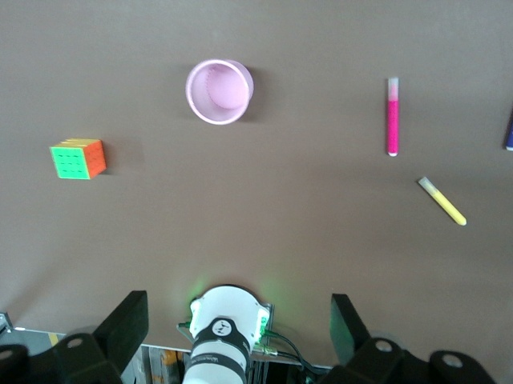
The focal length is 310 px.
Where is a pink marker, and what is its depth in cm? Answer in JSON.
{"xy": [394, 80], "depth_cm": 50.0}
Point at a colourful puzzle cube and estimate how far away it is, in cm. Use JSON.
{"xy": [78, 159], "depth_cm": 55.3}
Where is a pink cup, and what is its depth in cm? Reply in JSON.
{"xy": [220, 84], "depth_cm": 52.4}
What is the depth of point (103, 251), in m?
0.709
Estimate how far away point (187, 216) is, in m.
0.649
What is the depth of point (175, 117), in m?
0.561
